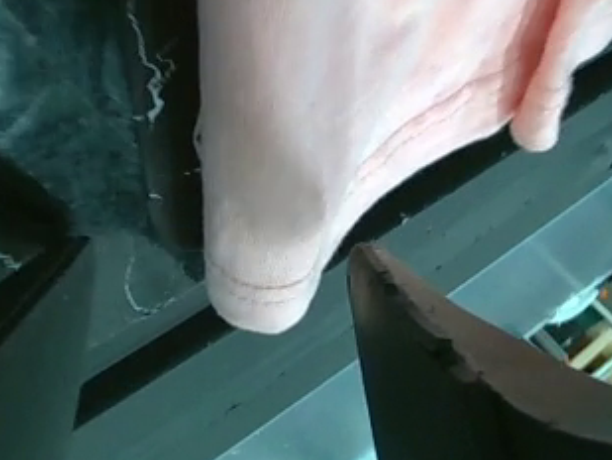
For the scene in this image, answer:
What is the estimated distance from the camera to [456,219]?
309mm

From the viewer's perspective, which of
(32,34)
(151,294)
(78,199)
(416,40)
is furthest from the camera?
(151,294)

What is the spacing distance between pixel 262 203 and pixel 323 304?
0.482ft

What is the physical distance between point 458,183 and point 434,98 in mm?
101

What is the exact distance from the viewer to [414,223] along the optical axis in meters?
0.281

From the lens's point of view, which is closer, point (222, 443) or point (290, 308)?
point (290, 308)

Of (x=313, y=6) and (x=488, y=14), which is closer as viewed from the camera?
(x=313, y=6)

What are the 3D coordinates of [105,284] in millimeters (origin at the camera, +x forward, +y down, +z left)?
(166, 12, 43)

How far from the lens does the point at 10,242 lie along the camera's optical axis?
0.132 m

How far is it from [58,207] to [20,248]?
1.1 cm

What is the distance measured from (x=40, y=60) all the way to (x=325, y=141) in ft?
0.163

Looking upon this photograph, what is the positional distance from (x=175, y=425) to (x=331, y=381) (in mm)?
124

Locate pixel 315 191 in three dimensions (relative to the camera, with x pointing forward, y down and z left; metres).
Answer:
(0.141, -0.007, -0.002)

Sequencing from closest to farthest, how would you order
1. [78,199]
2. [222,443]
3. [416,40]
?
1. [78,199]
2. [416,40]
3. [222,443]

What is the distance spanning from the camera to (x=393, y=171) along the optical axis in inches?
7.79

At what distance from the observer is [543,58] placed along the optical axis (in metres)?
0.194

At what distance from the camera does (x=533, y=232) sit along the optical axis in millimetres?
430

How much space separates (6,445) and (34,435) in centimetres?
1.3

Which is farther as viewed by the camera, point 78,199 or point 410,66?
point 410,66

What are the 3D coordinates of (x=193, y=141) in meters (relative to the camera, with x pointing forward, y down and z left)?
(0.147, -0.017, 0.022)

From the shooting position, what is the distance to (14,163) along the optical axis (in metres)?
0.118

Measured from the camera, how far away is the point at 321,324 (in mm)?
297

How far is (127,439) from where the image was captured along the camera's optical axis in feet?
0.827
